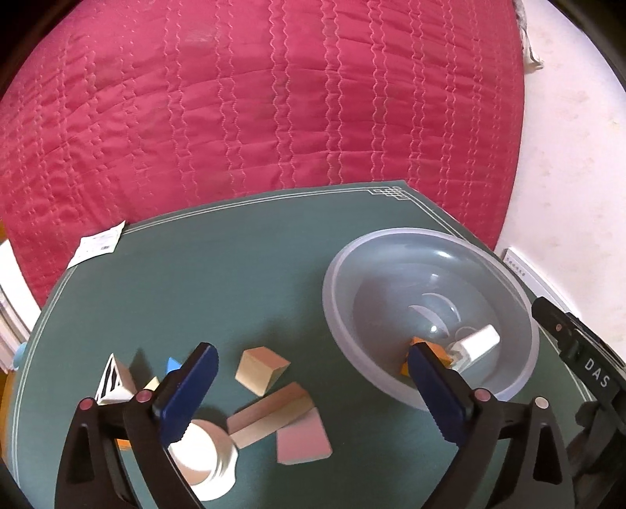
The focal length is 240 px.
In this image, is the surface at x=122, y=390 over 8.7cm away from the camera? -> Yep.
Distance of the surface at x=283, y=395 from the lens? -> 14.8cm.
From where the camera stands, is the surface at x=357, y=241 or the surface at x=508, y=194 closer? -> The surface at x=357, y=241.
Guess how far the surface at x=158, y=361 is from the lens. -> 18.4cm.
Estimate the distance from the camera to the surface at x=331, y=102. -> 37.6cm.
